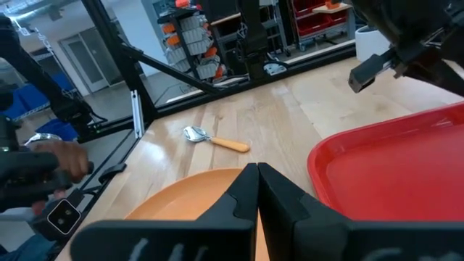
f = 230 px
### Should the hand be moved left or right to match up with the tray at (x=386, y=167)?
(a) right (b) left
(a)

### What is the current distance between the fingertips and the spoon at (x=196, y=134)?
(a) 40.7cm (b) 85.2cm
(a)

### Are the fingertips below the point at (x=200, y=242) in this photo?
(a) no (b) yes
(a)

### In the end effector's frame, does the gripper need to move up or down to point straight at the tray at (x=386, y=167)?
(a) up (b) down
(b)

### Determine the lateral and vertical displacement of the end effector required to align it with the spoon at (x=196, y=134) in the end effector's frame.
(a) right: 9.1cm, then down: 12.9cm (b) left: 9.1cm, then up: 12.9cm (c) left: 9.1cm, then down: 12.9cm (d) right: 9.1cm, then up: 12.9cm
(c)

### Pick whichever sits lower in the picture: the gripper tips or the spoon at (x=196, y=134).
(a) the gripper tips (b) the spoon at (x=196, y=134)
(a)

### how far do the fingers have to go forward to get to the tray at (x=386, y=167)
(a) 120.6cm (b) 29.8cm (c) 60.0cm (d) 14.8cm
(d)

